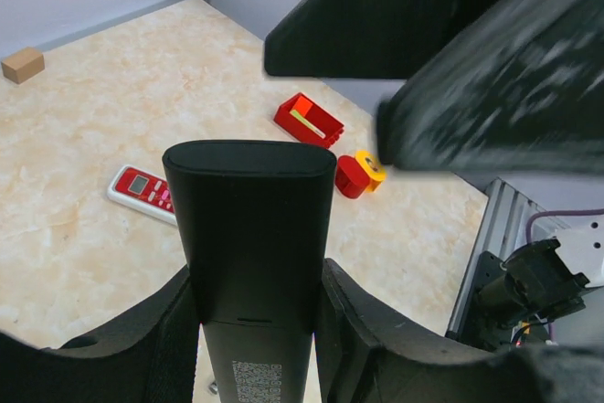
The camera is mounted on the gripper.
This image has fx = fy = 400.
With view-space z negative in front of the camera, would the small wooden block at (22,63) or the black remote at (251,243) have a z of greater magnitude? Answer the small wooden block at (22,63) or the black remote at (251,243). the small wooden block
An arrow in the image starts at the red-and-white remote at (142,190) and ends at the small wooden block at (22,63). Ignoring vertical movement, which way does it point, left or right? left
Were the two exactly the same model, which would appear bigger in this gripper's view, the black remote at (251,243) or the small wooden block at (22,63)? the black remote
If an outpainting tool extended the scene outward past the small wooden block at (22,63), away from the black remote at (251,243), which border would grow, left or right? left
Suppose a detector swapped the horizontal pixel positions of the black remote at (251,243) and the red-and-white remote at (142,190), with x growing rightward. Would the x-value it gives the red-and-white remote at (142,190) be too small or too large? too large
